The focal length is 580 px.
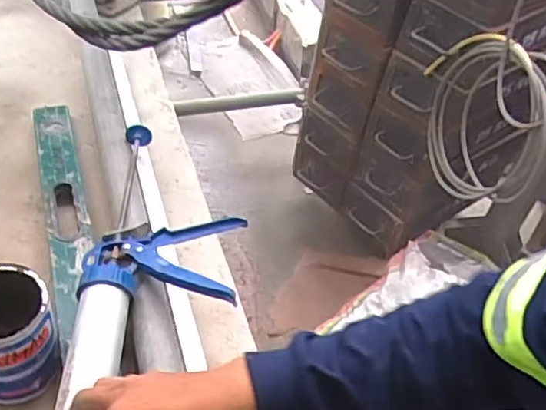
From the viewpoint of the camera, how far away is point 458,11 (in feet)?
4.144

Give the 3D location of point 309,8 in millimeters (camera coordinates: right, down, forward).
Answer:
(165, -896, 2725)

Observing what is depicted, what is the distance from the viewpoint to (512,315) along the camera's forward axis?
343 millimetres

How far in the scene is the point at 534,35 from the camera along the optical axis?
1.399 meters

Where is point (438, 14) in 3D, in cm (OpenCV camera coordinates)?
(34.9, -40.2, 128.3)

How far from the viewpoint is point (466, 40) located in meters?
1.262

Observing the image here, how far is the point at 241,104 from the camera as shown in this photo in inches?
84.41

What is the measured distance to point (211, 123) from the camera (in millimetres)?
2274

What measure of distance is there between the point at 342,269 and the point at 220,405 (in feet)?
4.618

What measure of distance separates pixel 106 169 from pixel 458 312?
0.585 meters

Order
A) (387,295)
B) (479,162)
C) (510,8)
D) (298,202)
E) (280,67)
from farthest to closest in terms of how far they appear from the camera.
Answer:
(280,67) → (298,202) → (479,162) → (387,295) → (510,8)

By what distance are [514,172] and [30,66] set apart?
0.969 meters

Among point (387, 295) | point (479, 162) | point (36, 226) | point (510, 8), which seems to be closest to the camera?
point (36, 226)

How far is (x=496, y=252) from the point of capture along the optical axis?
1710 mm

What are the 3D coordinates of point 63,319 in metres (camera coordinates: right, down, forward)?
(-0.248, 0.135, 0.665)

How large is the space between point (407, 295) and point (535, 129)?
1.783 ft

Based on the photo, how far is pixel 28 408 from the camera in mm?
611

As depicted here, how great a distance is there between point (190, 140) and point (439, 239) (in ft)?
3.410

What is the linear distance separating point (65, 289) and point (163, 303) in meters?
0.127

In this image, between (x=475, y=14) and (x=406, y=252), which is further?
(x=406, y=252)

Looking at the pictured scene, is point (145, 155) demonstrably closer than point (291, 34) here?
Yes

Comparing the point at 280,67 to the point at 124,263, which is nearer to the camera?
the point at 124,263

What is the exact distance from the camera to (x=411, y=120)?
4.701 feet
